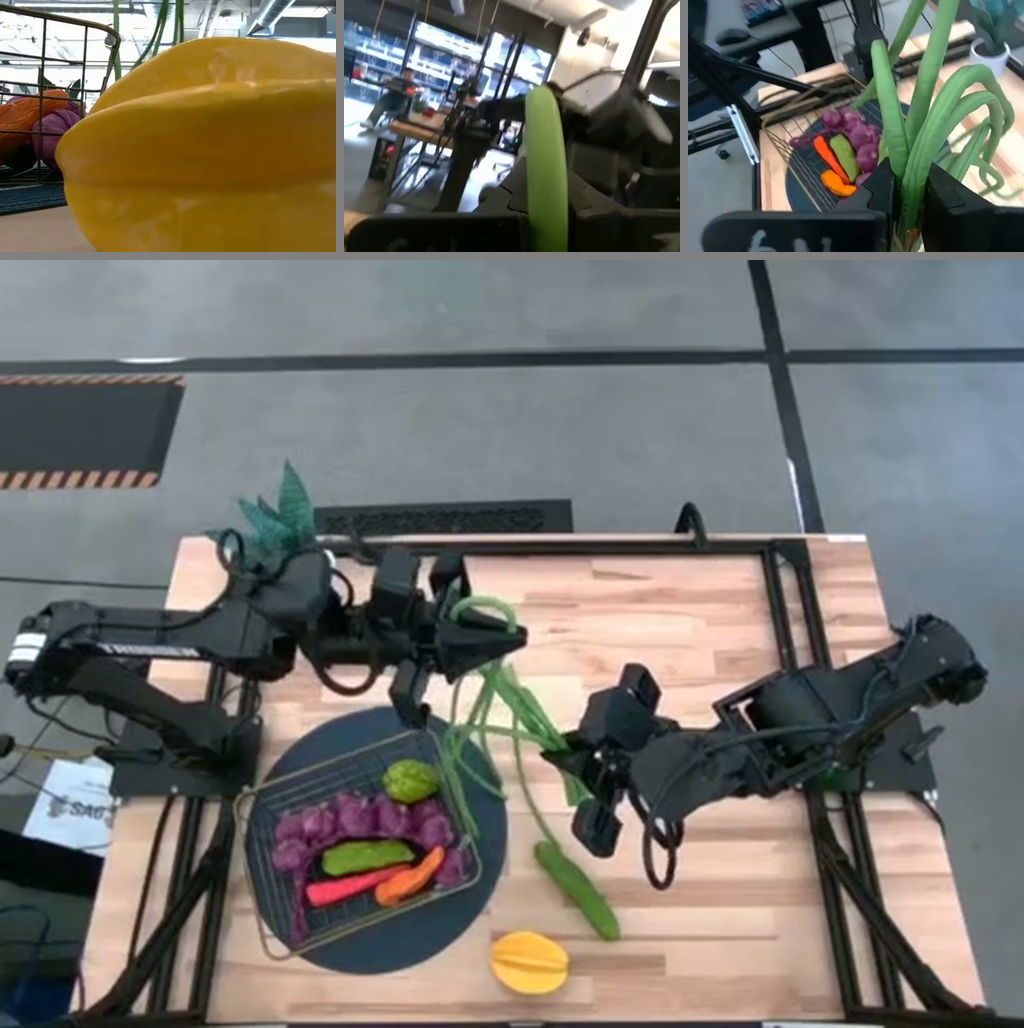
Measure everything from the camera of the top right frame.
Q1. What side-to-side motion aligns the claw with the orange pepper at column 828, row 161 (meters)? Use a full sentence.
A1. Relative to the jaws, the side-to-side position of the orange pepper at column 828, row 161 is 0.126m left.

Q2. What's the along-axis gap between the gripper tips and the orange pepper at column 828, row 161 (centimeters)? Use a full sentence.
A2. The gripper's remaining advance to be level with the orange pepper at column 828, row 161 is 34.9cm.

